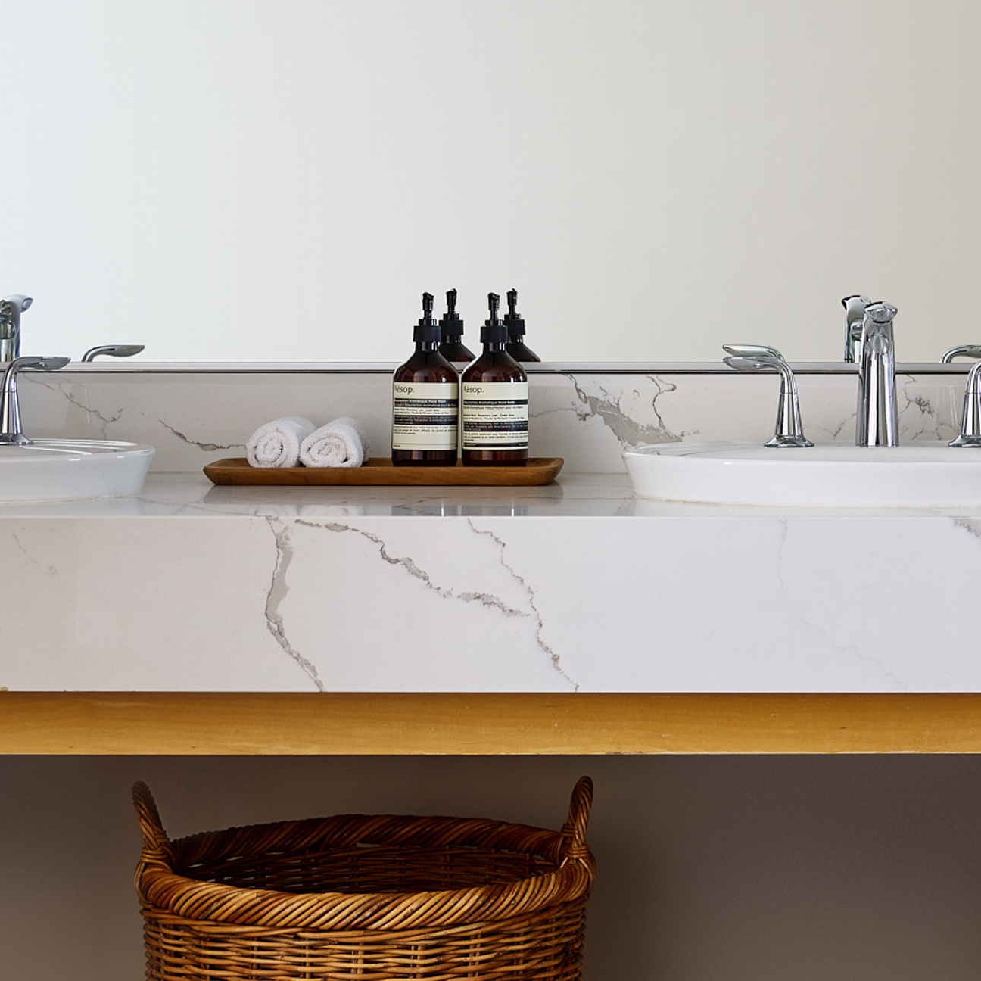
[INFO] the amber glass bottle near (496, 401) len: 0.20 meters
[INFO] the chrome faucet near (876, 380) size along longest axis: 0.17 meters
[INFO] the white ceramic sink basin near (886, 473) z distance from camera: 1.89 meters
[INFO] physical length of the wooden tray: 0.41 meters
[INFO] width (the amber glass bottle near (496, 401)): 0.08 meters
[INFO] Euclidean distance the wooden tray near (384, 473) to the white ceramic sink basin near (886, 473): 0.64 meters
